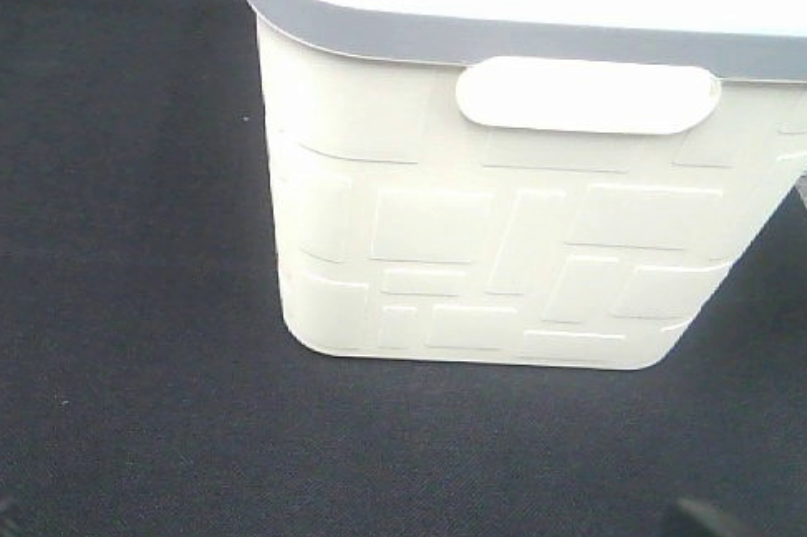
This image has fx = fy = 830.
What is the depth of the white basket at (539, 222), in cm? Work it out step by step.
Real span ≈ 20.4 cm
Edge pixels: (270, 172), (802, 172)
Span in the image = 802 - 270 = 532 px
Depth = focal length * real span / span in the image = 830 * 20.4 / 532 = 31.8 cm
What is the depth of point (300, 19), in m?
0.273
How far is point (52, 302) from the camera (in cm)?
42.9
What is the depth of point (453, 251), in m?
0.353
